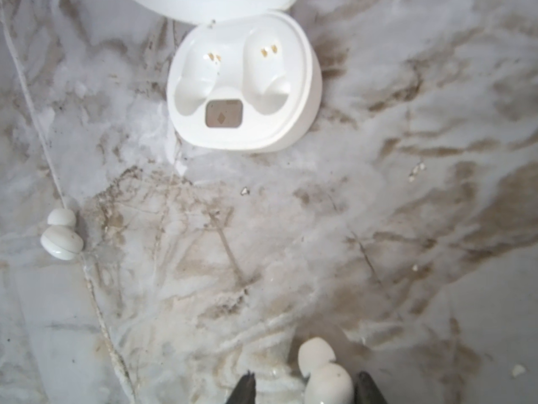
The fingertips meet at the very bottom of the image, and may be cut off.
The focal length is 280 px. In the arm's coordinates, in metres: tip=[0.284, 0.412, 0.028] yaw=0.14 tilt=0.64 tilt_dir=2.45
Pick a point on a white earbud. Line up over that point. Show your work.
White earbud: pixel (327, 398)
Where the gripper would land: (307, 390)
Gap right in the picture: about 0.008 m
Gap up in the picture: about 0.001 m
Picture right, in the arm's axes = (cos(yaw), sin(yaw)) = (cos(0.14), sin(0.14)) = (0.990, 0.140)
Picture up, in the arm's axes = (-sin(yaw), cos(yaw)) = (-0.140, 0.990)
Move = gap right * picture right + gap up * picture up = 0.008 * (0.990, 0.140) + 0.001 * (-0.140, 0.990) = (0.008, 0.002) m
Goal = tip + move = (0.284, 0.412) + (0.008, 0.002) = (0.292, 0.414) m
Distance to move = sqrt(0.008^2 + 0.002^2) = 0.008 m
Lined up before moving (within 0.02 m)? 0.008 < 0.02, so yes
